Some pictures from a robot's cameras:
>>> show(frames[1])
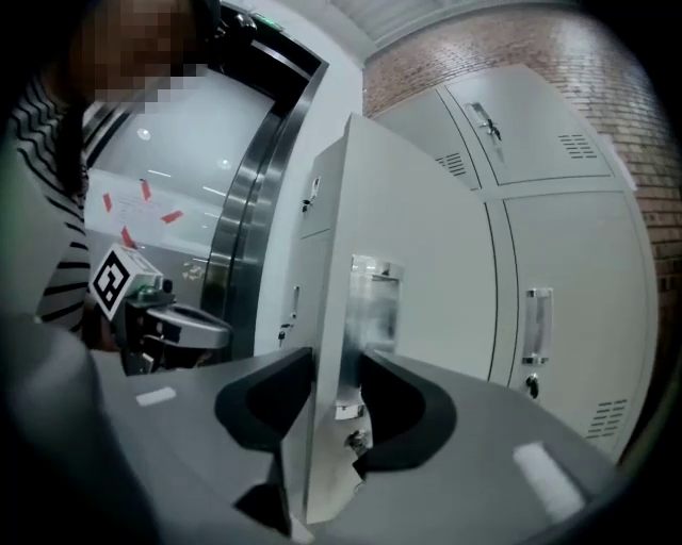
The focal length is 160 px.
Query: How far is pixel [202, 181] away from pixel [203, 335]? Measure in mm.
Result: 776 mm
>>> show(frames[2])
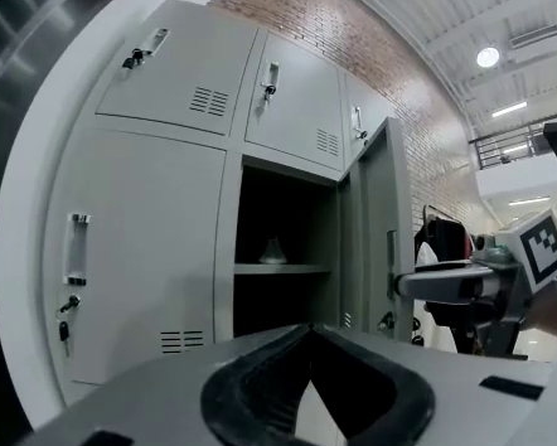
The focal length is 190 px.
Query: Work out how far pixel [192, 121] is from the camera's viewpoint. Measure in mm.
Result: 328 mm
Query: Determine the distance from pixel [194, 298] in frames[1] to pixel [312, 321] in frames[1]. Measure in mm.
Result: 511 mm
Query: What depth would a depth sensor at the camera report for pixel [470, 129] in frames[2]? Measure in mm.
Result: 3619 mm
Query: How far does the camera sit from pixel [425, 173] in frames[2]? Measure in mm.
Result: 1641 mm
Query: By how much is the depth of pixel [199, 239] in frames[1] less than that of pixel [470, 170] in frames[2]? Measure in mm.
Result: 2454 mm
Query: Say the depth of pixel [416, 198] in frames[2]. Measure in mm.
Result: 1445 mm
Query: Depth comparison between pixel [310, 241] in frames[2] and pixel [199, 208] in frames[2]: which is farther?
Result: pixel [310, 241] in frames[2]
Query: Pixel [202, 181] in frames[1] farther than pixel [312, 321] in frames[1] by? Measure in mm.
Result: 96 mm
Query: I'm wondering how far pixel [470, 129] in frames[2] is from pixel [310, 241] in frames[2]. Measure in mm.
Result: 6888 mm
